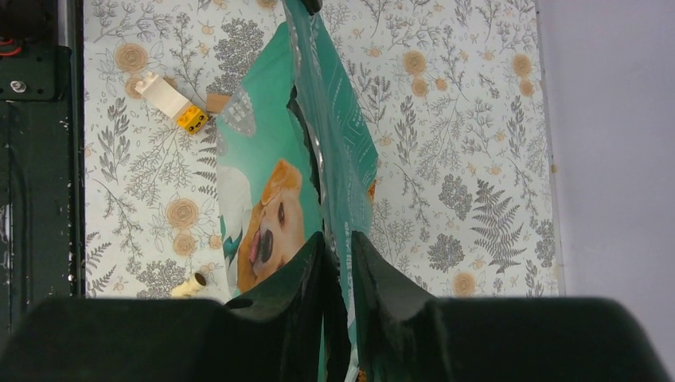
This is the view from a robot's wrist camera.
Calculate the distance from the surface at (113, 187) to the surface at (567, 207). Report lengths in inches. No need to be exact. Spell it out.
Twenty-seven inches
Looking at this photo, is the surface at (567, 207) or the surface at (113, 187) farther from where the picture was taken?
The surface at (567, 207)
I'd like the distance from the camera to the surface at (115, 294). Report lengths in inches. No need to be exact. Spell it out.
Seventeen inches
